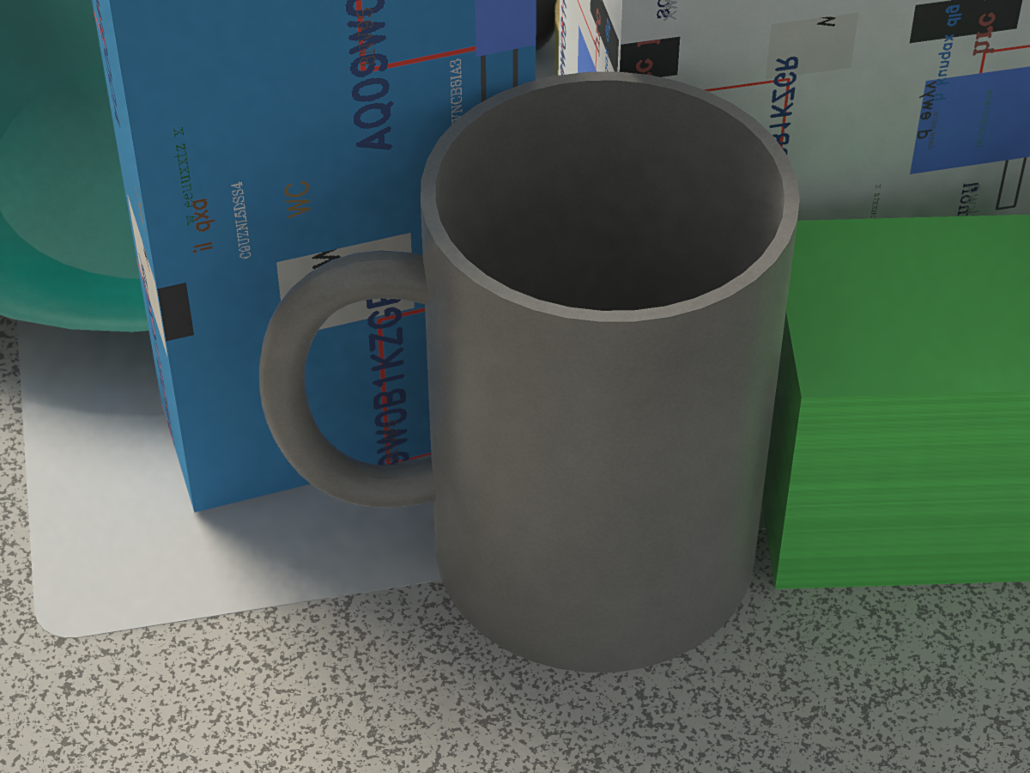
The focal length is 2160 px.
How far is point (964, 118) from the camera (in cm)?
49.9
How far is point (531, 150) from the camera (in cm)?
47.2
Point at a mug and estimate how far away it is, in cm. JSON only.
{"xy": [573, 410], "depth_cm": 43.0}
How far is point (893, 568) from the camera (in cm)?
50.5
